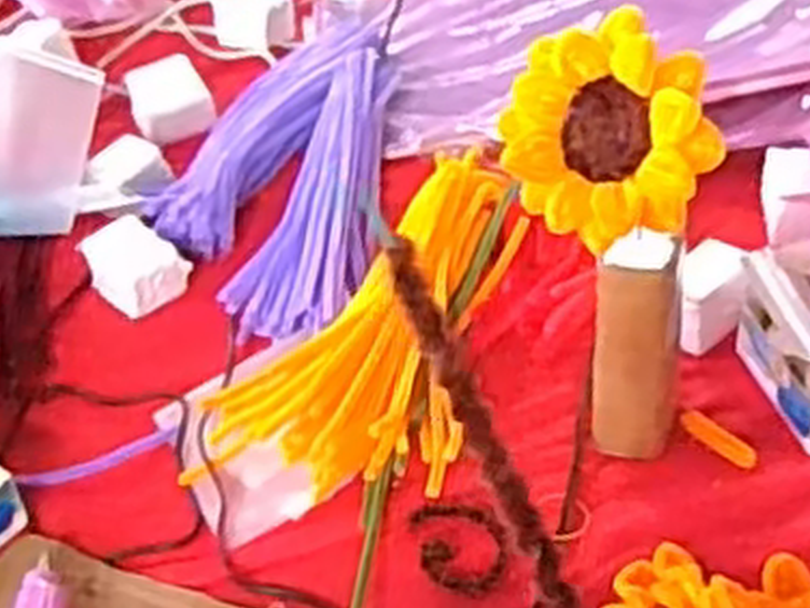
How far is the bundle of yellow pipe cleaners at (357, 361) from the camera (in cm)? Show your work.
Endpoints: (206, 466), (506, 178)
True size ≈ 27.6 cm
Size in pixels = sqrt((506 - 206)^2 + (466 - 178)^2) = 416 px
Focal length ≈ 1310 px
Depth = focal length * true size / size in pixels = 1310 * 27.6 / 416 = 86.9 cm
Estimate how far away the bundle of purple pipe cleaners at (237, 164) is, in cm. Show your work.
Endpoints: (385, 19), (166, 240)
True size ≈ 23.6 cm
Size in pixels = sqrt((385 - 166)^2 + (240 - 19)^2) = 311 px
Depth = focal length * true size / size in pixels = 1310 * 23.6 / 311 = 99.4 cm
